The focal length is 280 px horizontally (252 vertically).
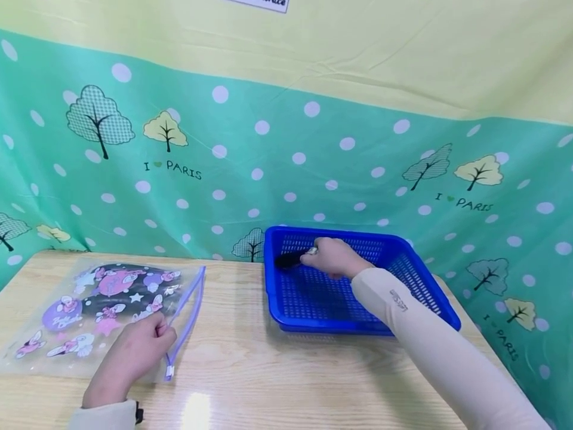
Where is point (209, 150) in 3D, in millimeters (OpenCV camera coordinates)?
(-135, -126, 479)

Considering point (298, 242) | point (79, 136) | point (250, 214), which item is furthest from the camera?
point (298, 242)

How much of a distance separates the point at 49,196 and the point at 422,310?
2.228ft

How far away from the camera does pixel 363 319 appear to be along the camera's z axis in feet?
1.986

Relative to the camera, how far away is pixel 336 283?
2.199 ft

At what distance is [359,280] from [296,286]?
0.239 m

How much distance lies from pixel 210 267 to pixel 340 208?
13.32 inches

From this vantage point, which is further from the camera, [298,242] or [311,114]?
[298,242]

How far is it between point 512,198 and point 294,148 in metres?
0.456

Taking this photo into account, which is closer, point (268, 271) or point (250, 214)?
point (268, 271)

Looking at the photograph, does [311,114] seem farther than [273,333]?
No

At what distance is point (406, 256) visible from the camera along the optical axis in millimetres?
672

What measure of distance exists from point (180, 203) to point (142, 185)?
0.294ft

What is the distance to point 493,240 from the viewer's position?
0.709m

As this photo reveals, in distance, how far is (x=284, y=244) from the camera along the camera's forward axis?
671mm

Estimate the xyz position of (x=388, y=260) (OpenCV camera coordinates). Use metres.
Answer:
(0.247, 0.121, 0.708)

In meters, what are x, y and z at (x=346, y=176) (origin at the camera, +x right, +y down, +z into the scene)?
(0.118, -0.085, 0.572)

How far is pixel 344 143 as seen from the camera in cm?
51.1

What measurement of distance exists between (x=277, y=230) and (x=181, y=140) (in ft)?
0.995

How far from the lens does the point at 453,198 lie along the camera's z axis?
2.068ft

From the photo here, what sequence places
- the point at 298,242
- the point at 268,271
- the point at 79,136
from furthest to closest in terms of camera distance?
the point at 298,242, the point at 268,271, the point at 79,136

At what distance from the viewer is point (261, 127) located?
486mm

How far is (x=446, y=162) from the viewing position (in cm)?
60.0
